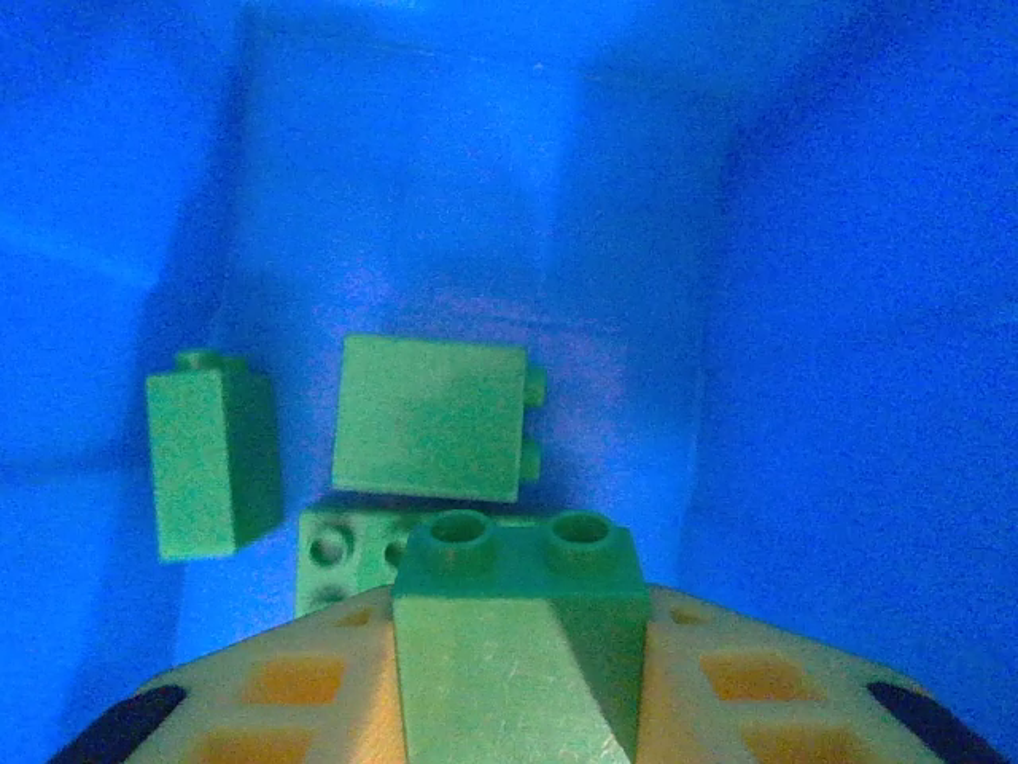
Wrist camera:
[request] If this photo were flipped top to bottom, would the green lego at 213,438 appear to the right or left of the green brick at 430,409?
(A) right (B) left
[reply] B
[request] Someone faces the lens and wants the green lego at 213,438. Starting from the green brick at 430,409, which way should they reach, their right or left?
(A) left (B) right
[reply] B
